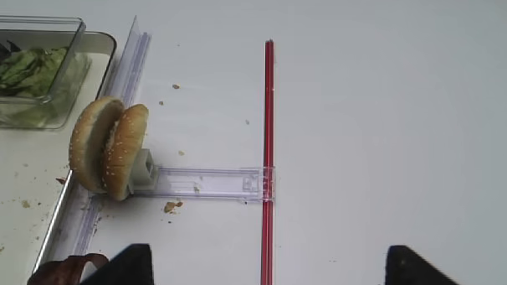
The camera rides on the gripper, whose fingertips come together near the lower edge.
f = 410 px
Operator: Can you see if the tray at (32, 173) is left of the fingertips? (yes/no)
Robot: yes
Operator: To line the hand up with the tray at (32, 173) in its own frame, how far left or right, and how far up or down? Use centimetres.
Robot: left 23.4 cm / down 8.6 cm
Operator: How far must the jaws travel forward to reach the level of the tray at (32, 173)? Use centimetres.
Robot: 27.9 cm
